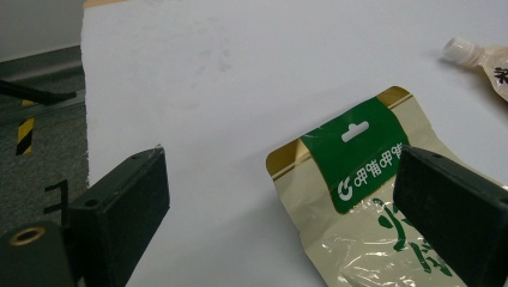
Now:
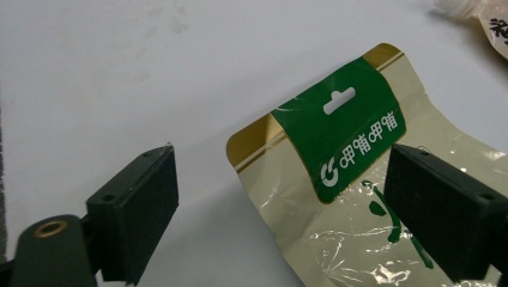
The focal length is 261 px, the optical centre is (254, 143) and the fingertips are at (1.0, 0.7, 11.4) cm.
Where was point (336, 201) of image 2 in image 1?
[349, 213]
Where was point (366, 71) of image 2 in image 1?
[378, 108]
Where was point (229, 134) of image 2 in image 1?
[269, 151]
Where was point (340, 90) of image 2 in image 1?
[356, 123]
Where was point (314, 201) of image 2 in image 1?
[332, 210]
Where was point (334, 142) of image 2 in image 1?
[350, 165]
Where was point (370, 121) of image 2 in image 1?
[382, 149]
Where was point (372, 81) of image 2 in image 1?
[383, 117]
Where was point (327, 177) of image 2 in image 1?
[343, 192]
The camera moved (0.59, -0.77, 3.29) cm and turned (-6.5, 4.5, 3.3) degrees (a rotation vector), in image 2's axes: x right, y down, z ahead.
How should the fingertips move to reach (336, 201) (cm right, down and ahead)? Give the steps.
Same point in image 1: (349, 213)
Lens distortion: small
Corrected for the turn = (349, 213) rotated by (6.5, -4.5, -3.3) degrees = (327, 176)
Shift in y = 176 - 201 = -25 px
Pixels from centre = 176 - 143 = 33 px
Depth = (focal length * move down - pixels from centre * move ahead) / shift = (261 * (-0.77) - 33 * 3.29) / (-25) = (-200.97 - 108.57) / (-25) = -309.54 / (-25) = 12.4 cm
Right of the camera = (x - centre x) * depth / focal length = (336 - 254) * 12.4 / 261 = 3.9 cm
Down from the camera = (y - centre y) * depth / focal length = (201 - 143) * 12.4 / 261 = 2.8 cm
Offset = (right, down, depth) - fingertips = (3.9, 2.8, 12.4) - (1.0, 0.7, 11.4) = (2.9, 2.1, 1.0) cm
Between the fingers? no
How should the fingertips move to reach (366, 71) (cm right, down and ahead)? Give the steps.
Same point in image 1: (378, 108)
Lens distortion: small, but the parallax is too slight for a reliable depth
Depth ~ 13.3 cm
Right of the camera = (x - centre x) * depth / focal length = (366 - 254) * 13.3 / 261 = 5.7 cm
Down from the camera = (y - centre y) * depth / focal length = (71 - 143) * 13.3 / 261 = -3.7 cm
Offset = (right, down, depth) - fingertips = (5.7, -3.7, 13.3) - (1.0, 0.7, 11.4) = (4.7, -4.4, 1.9) cm
Between the fingers? no
